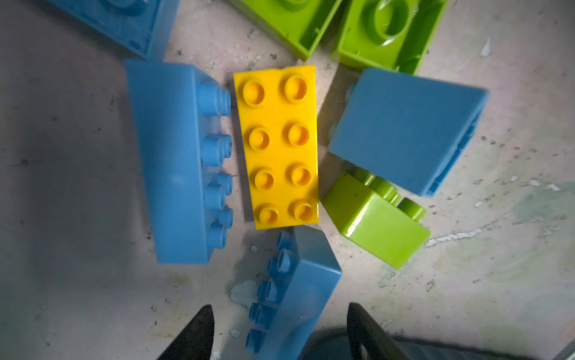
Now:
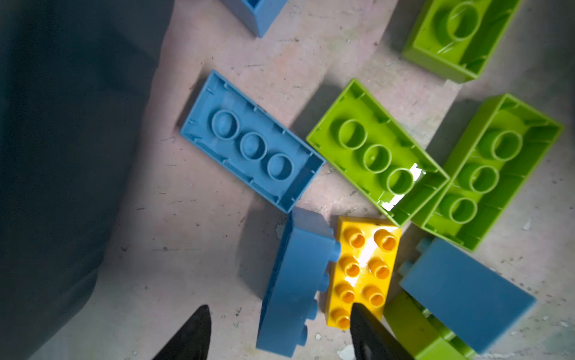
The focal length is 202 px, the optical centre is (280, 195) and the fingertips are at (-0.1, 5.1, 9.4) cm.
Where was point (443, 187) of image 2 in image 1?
out of view
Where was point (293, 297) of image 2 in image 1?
[173, 176]
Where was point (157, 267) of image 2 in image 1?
[22, 191]
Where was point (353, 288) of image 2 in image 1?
[271, 169]
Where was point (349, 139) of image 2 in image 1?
out of view
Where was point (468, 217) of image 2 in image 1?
[403, 26]
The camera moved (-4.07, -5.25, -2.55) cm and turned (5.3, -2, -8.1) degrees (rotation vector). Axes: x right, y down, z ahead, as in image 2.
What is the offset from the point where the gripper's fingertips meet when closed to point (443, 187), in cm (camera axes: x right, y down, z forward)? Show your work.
Match in image 1: out of view, so can't triangulate
Estimated depth ≈ 9.7 cm
Right of the camera = (x - centre x) × depth / focal length = (443 - 280) × 9.7 / 202 = 7.8 cm
Down from the camera = (y - centre y) × depth / focal length = (187 - 195) × 9.7 / 202 = -0.4 cm
From the fingertips = (right, down, depth) - fingertips = (7.8, -0.4, 9.7) - (-0.1, 5.1, 9.4) = (7.9, -5.5, 0.3) cm
Between the fingers? no
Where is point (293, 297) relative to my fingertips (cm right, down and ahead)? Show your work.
Match in image 1: (173, 176)
Lens distortion: small
Corrected for the turn = (173, 176) rotated by (-5.3, 2, 8.1) degrees = (185, 181)
Parallax in y = 181 - 297 = -116 px
Pixels from centre = 181 - 195 = -14 px
Depth = (focal length × move down - pixels from centre × move ahead) / parallax = (202 × (-5.25) - (-14) × (-2.55)) / (-116) = (-1060.5 - 35.7) / (-116) = -1096.2 / (-116) = 9.5 cm
Right of the camera ≈ 0.6 cm
Down from the camera ≈ 4.5 cm
From the fingertips = (right, down, depth) - fingertips = (0.6, 4.5, 9.5) - (-0.1, 5.1, 9.4) = (0.7, -0.6, 0.1) cm
Between the fingers? yes
